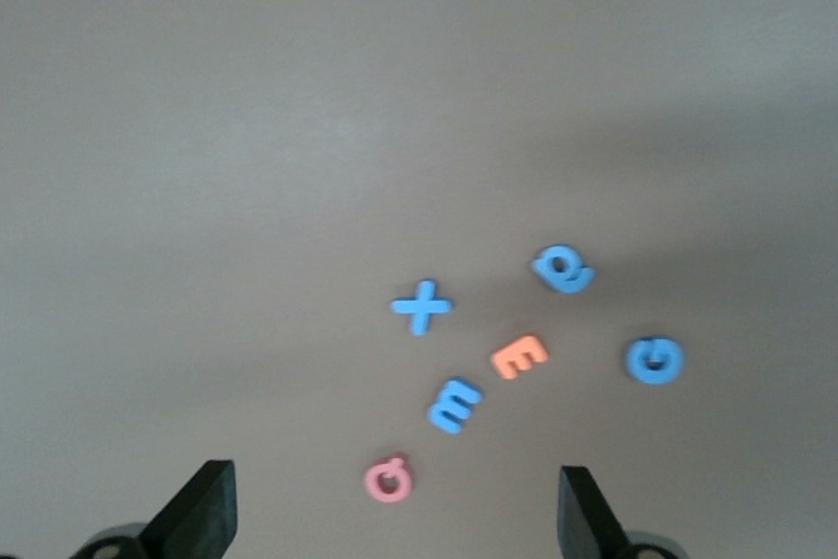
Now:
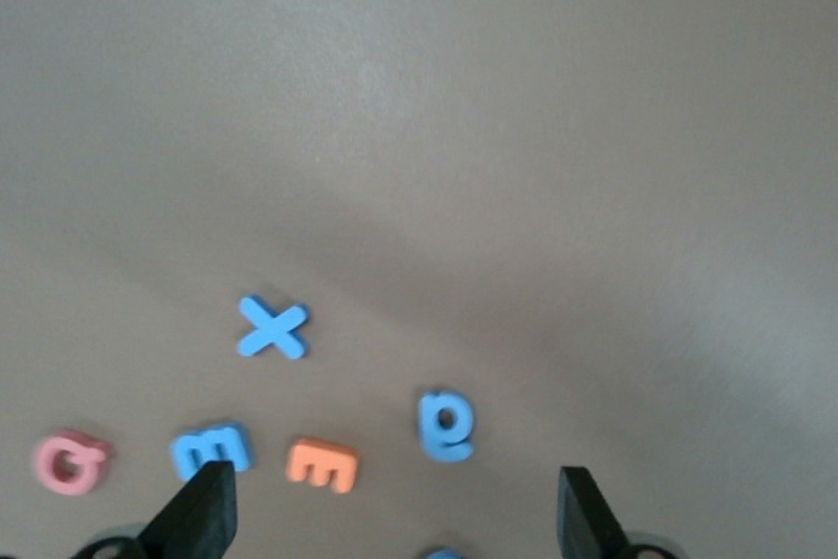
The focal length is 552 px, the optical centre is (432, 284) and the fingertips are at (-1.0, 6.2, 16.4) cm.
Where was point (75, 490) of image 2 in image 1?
[404, 492]
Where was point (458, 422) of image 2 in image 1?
[568, 260]
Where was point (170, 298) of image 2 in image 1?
[355, 340]
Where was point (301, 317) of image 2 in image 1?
[431, 285]
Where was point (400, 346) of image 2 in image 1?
[497, 250]
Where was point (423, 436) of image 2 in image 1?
[556, 286]
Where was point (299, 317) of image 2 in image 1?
[430, 286]
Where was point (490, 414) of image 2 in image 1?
[583, 240]
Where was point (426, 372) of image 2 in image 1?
[523, 251]
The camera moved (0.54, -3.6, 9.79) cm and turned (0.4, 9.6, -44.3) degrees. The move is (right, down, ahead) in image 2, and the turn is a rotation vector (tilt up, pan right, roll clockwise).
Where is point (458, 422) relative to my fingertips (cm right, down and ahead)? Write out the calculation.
Same point in image 1: (568, 260)
Lens distortion: small
Without the rotation = (568, 260) rotated by (-0.4, -9.6, 44.3) degrees = (459, 330)
Shift in y = 330 - 422 = -92 px
Pixels from centre = 330 - 284 = 46 px
Depth = (focal length * move down - pixels from centre * move ahead) / shift = (552 * (-3.6) - 46 * 9.79) / (-92) = (-1987.2 - 450.34) / (-92) = -2437.54 / (-92) = 26.5 cm
Right of the camera = (x - centre x) * depth / focal length = (458 - 432) * 26.5 / 552 = 1.2 cm
Down from the camera = (y - centre y) * depth / focal length = (422 - 284) * 26.5 / 552 = 6.6 cm
Offset = (right, down, depth) - fingertips = (1.2, 6.6, 26.5) - (-1.0, 6.2, 16.4) = (2.2, 0.4, 10.1) cm
Is that point where the fingertips would close? no
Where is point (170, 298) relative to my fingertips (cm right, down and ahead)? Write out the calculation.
Same point in image 1: (355, 340)
Lens distortion: small
Without the rotation = (355, 340) rotated by (-0.4, -9.6, 44.3) degrees = (247, 238)
Shift in x = 247 - 170 = 77 px
Pixels from centre = 247 - 432 = -185 px
Depth = (focal length * move right - pixels from centre * move ahead) / shift = (552 * 0.54 - (-185) * 9.79) / 77 = (298.08 - (-1811.15)) / 77 = 2109.23 / 77 = 27.4 cm
Right of the camera = (x - centre x) * depth / focal length = (170 - 432) * 27.4 / 552 = -13.0 cm
Down from the camera = (y - centre y) * depth / focal length = (298 - 284) * 27.4 / 552 = 0.7 cm
Offset = (right, down, depth) - fingertips = (-13.0, 0.7, 27.4) - (-1.0, 6.2, 16.4) = (-12.0, -5.5, 11.0) cm
Is that point where the fingertips would close? no
